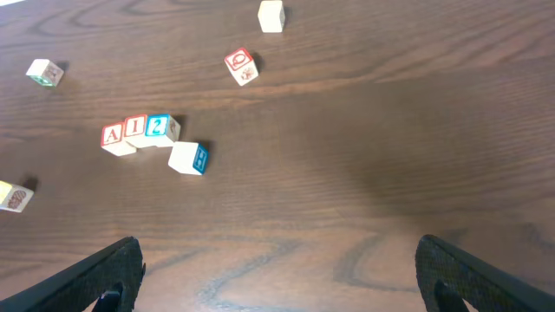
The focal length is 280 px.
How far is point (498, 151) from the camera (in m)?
0.285
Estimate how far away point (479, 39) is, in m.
0.339
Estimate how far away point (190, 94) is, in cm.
39.4
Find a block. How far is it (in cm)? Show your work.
Pixel: (187, 160)
Endpoints: (171, 153), (206, 162)
Apparent span = √((206 - 171)² + (162 - 153)²) = 36 px
Physical span ≈ 4.1 cm
Depth = focal length × physical span / apparent span = 280 × 4.1 / 36 = 31.9 cm
